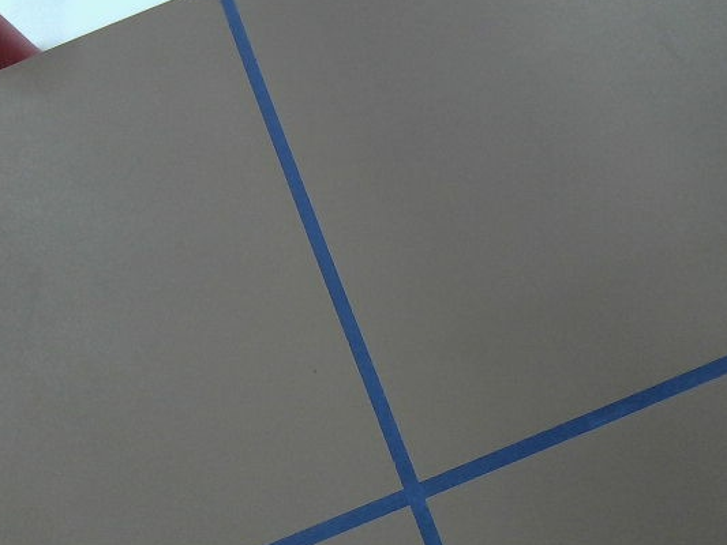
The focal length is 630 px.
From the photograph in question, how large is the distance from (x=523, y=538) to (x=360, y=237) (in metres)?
0.216

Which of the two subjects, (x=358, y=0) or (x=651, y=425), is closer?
(x=651, y=425)

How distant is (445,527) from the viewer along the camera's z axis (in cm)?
38.6

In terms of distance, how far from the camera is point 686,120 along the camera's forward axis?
0.422m

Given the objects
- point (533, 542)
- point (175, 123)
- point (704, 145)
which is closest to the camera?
point (533, 542)

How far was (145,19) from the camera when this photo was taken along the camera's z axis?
0.494 metres

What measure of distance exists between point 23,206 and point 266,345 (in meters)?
0.211

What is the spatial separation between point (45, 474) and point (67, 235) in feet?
0.536

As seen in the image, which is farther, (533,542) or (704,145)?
(704,145)

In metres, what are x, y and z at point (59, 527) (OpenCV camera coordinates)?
(-0.195, 0.164, 0.416)

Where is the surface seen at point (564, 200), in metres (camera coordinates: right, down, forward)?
(0.135, -0.048, 0.420)

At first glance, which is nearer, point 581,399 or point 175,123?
point 581,399

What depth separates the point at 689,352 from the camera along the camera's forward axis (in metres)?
0.389

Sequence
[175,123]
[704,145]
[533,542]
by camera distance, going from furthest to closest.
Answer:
[175,123] > [704,145] > [533,542]

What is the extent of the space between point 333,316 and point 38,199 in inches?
9.25

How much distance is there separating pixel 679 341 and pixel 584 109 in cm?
16.8

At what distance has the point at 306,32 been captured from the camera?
1.553ft

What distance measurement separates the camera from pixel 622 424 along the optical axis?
15.17 inches

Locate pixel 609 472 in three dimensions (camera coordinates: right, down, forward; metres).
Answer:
(0.150, 0.122, 0.380)

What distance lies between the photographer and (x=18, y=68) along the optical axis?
1.631 feet

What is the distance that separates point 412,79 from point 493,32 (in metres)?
0.068

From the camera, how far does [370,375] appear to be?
1.352 feet

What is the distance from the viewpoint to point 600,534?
0.373 m
